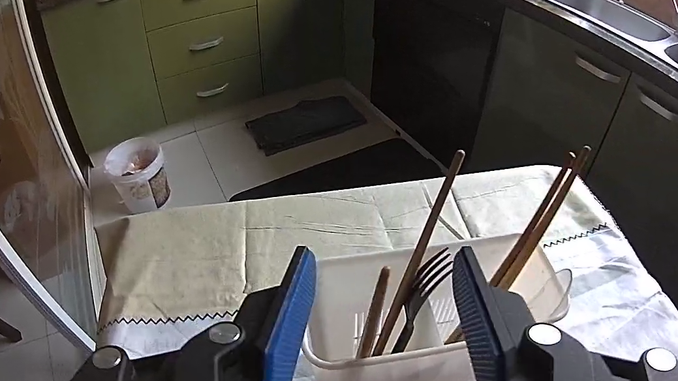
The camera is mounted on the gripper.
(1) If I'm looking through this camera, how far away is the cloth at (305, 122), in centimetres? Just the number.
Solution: 178.3
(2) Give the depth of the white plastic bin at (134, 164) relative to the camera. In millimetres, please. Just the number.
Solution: 1327
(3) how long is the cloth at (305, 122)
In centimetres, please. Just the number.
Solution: 48.9
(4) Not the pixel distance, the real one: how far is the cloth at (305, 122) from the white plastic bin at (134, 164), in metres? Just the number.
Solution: 0.776
